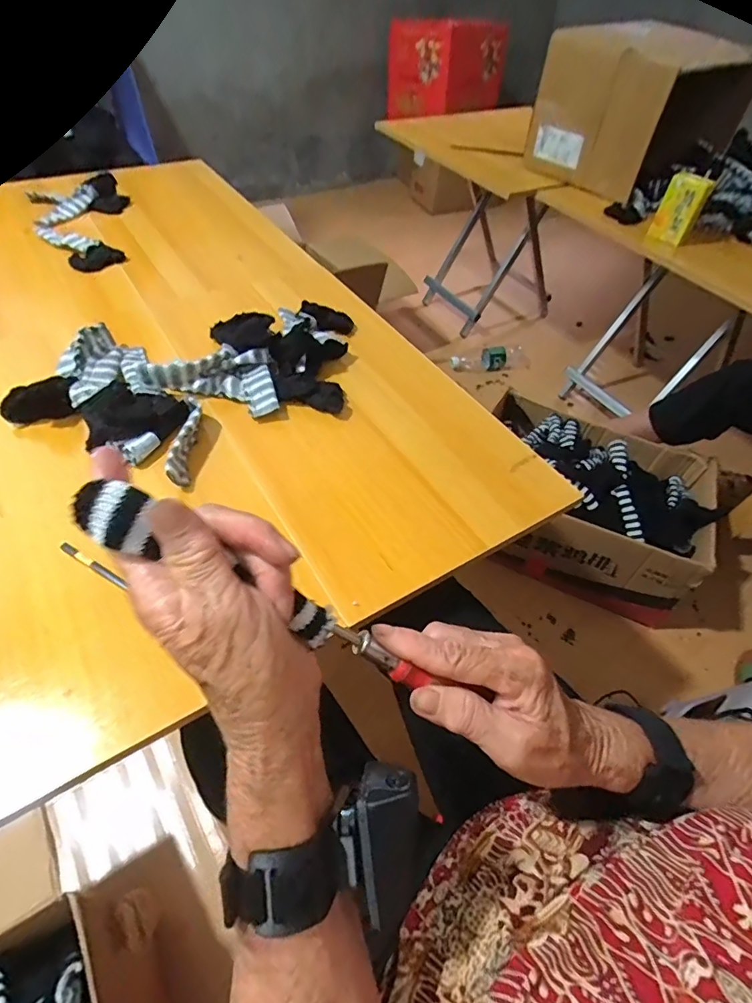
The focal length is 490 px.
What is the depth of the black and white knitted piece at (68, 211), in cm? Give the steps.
Opposite edges: (29, 200), (130, 200)
Real span ≈ 17.4 cm
Span in the image = 130 - 29 = 101 px
Depth = focal length * real span / span in the image = 490 * 17.4 / 101 = 84.4 cm
